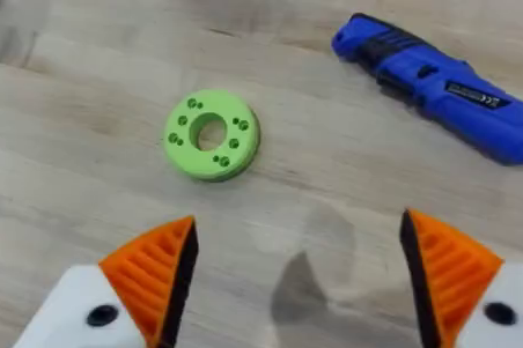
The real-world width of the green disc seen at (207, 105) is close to 9 cm.
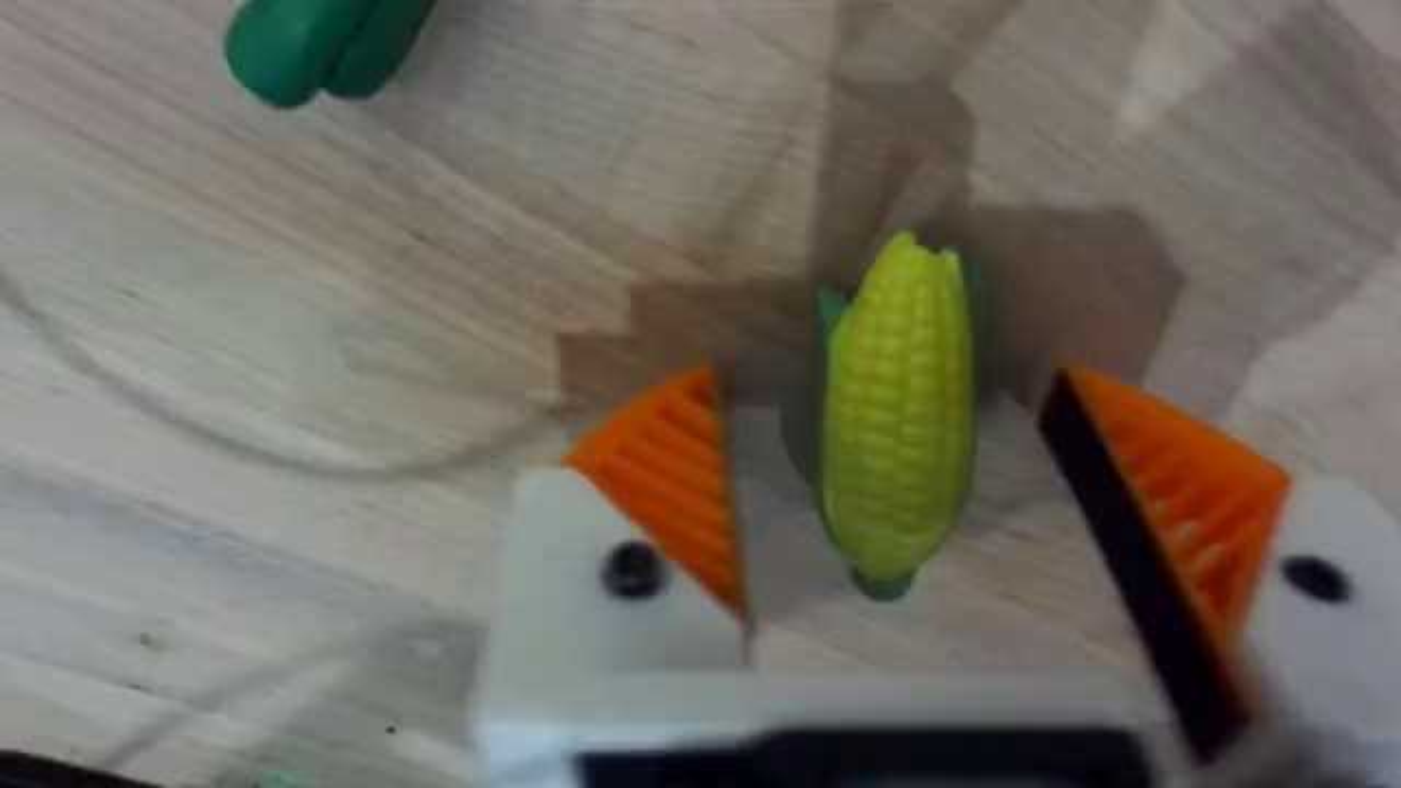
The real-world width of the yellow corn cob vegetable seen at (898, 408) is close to 3 cm.
